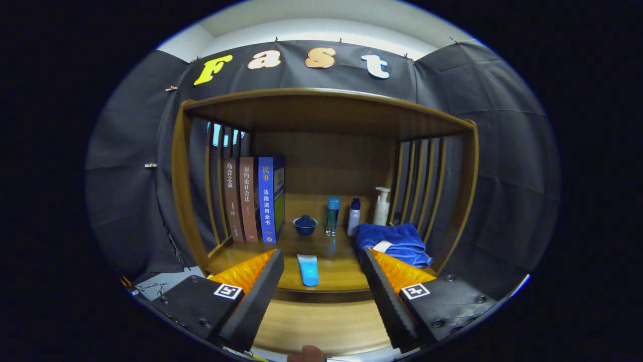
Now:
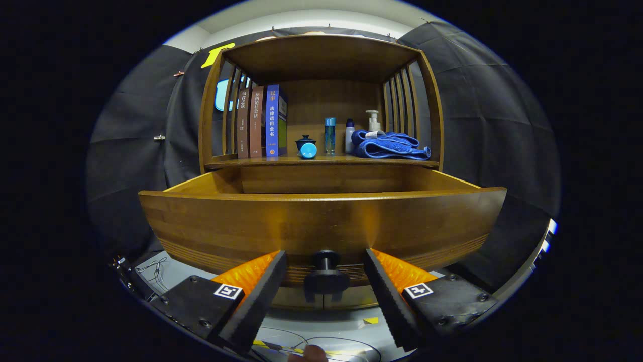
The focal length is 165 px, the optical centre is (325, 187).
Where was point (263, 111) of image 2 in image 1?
[255, 193]
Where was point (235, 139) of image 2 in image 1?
[227, 222]
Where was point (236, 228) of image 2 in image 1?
out of view
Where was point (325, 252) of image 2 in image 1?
out of view
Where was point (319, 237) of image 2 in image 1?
out of view
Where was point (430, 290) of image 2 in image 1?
on the gripper
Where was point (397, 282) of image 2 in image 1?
on the gripper
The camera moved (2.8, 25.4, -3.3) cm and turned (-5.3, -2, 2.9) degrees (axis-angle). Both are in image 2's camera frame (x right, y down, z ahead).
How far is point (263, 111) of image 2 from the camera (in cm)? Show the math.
In image 1: (255, 193)
Lens distortion: too large to triangulate
Depth ≈ 43.2 cm
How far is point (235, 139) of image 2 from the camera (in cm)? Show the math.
In image 1: (227, 222)
Lens distortion: too large to triangulate
Depth ≈ 42.7 cm
